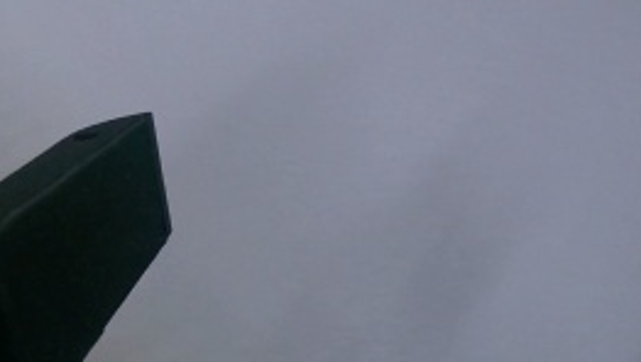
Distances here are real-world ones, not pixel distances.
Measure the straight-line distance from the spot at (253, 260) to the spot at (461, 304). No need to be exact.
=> 8cm
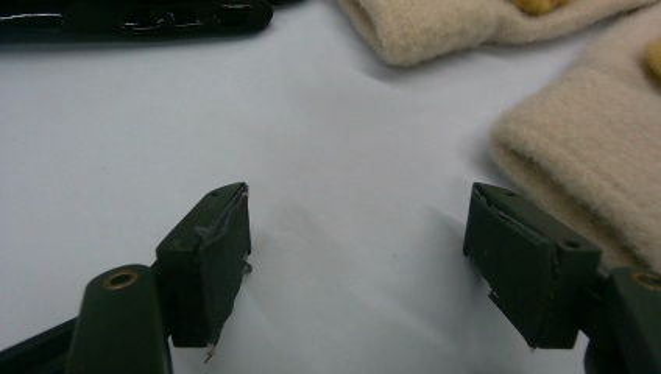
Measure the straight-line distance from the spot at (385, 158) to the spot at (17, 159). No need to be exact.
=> 14cm
